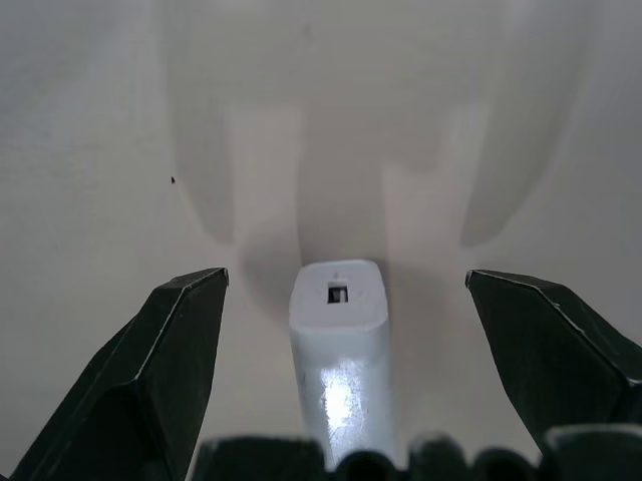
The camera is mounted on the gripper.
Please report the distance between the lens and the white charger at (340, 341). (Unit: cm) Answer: about 8.9 cm
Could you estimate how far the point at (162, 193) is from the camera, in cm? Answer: about 11.3 cm
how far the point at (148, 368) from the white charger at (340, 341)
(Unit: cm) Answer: about 4.2 cm
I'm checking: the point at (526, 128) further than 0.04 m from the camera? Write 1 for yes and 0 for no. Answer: 1
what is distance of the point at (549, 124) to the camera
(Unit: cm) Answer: about 9.9 cm
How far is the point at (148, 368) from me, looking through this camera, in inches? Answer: about 2.4 in
